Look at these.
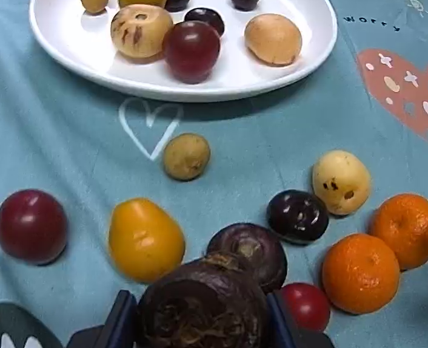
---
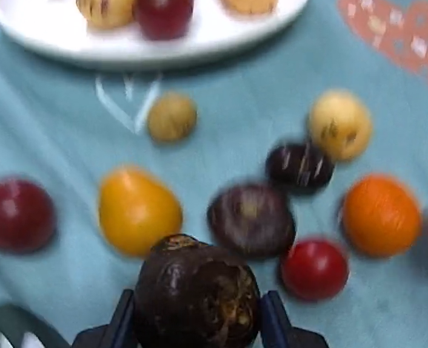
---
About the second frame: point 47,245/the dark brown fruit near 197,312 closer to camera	dark brown fruit near 197,312
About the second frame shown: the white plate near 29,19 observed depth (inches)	9.3
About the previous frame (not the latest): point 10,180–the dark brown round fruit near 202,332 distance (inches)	6.4
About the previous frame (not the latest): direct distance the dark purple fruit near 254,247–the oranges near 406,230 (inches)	3.6
